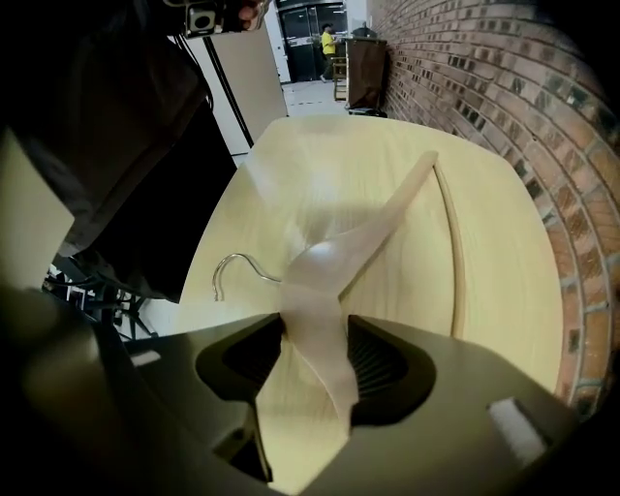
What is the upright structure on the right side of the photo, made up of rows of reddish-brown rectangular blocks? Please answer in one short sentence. It is a brick wall.
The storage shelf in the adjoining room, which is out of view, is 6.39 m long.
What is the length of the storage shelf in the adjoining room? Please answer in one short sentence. The storage shelf is 6.39 m long.
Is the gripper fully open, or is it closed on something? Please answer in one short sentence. The gripper is closed on an object held between its jaws.
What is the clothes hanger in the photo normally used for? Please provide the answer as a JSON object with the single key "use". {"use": "hanging clothes"}
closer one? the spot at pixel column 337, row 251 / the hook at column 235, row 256 spot at pixel column 337, row 251
